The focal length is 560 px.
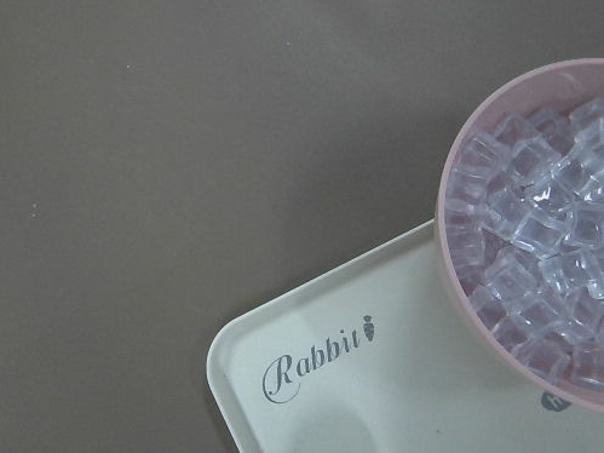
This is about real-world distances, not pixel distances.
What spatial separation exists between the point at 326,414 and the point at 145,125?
0.24m

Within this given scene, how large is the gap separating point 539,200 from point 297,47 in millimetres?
213

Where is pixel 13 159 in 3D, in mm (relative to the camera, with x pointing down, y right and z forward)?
(-49, -211, 404)

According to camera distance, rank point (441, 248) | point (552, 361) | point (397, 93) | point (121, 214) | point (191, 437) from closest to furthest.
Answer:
point (441, 248)
point (552, 361)
point (191, 437)
point (121, 214)
point (397, 93)

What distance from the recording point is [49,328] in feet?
1.22

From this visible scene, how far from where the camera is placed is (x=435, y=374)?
1.232ft

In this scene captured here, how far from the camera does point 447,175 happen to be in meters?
0.31

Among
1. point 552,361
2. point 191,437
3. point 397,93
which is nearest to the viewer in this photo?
point 552,361

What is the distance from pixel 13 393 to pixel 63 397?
3.3 centimetres

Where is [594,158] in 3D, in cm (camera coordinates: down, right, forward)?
(-4.1, 17.6, 34.8)

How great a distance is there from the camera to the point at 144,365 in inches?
14.57

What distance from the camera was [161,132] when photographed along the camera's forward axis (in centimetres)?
41.6

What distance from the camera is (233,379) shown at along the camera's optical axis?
0.37 m

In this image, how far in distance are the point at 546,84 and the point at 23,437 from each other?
0.39 m

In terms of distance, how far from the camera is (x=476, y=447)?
36.4 cm

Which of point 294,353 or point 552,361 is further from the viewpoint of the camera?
point 294,353

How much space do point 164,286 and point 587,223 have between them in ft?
0.89

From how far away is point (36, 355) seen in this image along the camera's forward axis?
0.37 meters

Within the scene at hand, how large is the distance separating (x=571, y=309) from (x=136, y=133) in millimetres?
313

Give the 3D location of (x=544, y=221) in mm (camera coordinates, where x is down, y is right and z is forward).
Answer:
(-3, 143, 340)

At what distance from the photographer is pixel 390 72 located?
1.438 feet

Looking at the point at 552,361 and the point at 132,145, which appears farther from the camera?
the point at 132,145

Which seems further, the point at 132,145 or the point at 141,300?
the point at 132,145
